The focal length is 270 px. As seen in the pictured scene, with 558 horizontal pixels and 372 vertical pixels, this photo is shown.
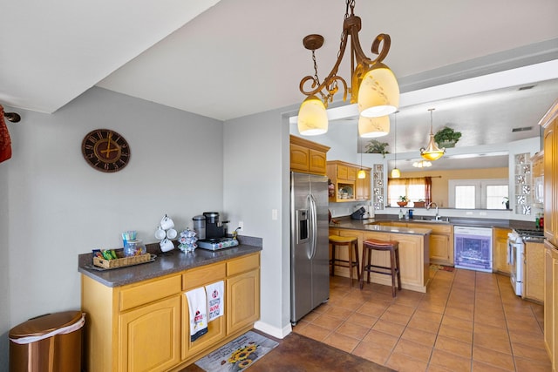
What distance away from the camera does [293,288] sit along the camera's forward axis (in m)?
2.96

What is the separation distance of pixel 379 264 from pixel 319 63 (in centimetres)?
362

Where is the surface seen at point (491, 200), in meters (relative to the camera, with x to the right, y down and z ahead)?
(7.21, 0.50, 9.12)

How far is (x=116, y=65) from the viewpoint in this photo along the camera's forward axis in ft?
4.80

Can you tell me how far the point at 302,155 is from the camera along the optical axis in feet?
10.8

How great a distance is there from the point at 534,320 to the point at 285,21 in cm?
414

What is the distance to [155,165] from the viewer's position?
8.84ft

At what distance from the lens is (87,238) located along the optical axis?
223 cm

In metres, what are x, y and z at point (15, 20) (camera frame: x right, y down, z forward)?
(-1.03, -0.65, 1.05)

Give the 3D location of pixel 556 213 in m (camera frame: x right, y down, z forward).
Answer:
(1.89, 0.19, 1.82)

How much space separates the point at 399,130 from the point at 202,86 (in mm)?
4165

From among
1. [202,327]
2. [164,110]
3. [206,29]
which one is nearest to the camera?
[206,29]

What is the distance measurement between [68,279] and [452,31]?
313 centimetres

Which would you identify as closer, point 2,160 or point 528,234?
point 2,160

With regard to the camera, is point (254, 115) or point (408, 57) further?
point (254, 115)

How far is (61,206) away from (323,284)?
2.88 metres

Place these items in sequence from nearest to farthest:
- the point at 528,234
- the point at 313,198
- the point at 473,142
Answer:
1. the point at 313,198
2. the point at 528,234
3. the point at 473,142

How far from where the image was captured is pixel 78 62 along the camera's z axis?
140 cm

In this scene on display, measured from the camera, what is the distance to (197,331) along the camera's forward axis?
226 cm

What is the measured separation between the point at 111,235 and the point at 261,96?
1.83 meters

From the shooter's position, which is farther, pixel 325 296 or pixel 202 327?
pixel 325 296

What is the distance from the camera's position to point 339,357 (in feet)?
7.87

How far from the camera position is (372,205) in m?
6.67
